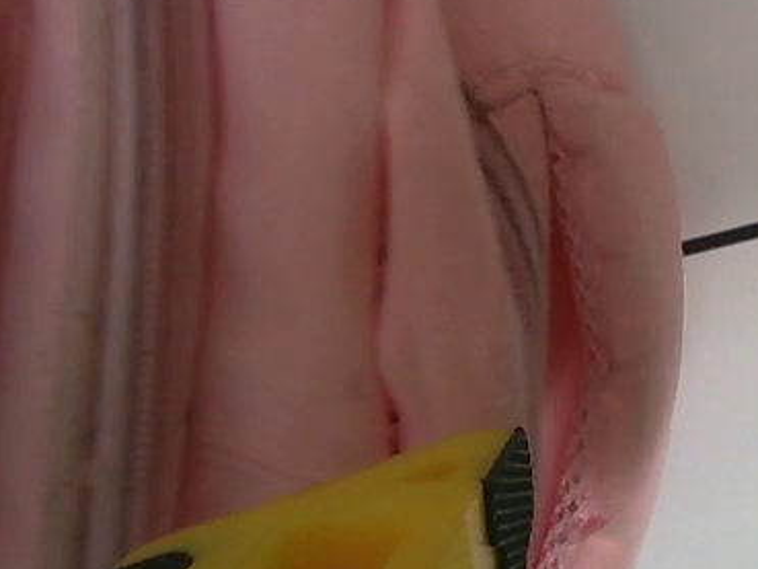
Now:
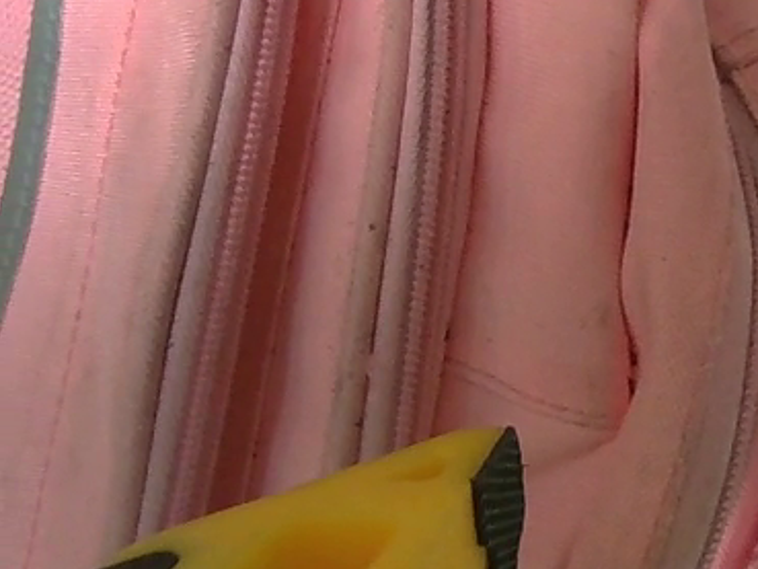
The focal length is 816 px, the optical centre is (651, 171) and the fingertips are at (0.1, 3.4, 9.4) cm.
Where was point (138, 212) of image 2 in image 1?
out of view
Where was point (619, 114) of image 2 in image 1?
[365, 172]
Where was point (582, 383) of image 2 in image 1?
[340, 453]
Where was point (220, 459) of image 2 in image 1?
out of view
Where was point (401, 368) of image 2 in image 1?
[132, 464]
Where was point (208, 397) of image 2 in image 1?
out of view
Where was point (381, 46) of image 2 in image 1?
[80, 107]
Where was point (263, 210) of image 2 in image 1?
out of view
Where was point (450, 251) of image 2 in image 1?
[184, 330]
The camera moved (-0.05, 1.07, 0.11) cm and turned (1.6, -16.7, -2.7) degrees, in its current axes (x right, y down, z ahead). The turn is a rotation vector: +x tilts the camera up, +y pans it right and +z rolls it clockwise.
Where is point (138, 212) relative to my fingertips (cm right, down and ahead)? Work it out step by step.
Match in image 1: out of view, so can't triangulate
Depth: about 12.8 cm
Right of the camera = (x - centre x) * depth / focal length = (138 - 651) * 12.8 / 816 = -8.0 cm
Down from the camera = (y - centre y) * depth / focal length = (212 - 171) * 12.8 / 816 = 0.6 cm
Offset = (right, down, depth) - fingertips = (-8.0, 0.6, 12.8) - (0.1, 3.4, 9.4) = (-8.1, -2.8, 3.4) cm
Between the fingers? no
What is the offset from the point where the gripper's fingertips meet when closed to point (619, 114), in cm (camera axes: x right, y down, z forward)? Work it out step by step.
Match in image 1: (365, 172)
Lens distortion: small
Without the rotation = (365, 172) rotated by (-1.6, 16.7, 2.7) degrees = (613, 187)
Shift in y = 187 - 114 = 73 px
Pixels from centre = 187 - 171 = 16 px
Depth = (focal length * move down - pixels from centre * move ahead) / shift = (816 * 1.07 - 16 * 0.11) / 73 = (873.12 - 1.76) / 73 = 871.36 / 73 = 11.9 cm
Right of the camera = (x - centre x) * depth / focal length = (619 - 651) * 11.9 / 816 = -0.5 cm
Down from the camera = (y - centre y) * depth / focal length = (114 - 171) * 11.9 / 816 = -0.8 cm
Offset = (right, down, depth) - fingertips = (-0.5, -0.8, 11.9) - (0.1, 3.4, 9.4) = (-0.6, -4.2, 2.5) cm
Between the fingers? no
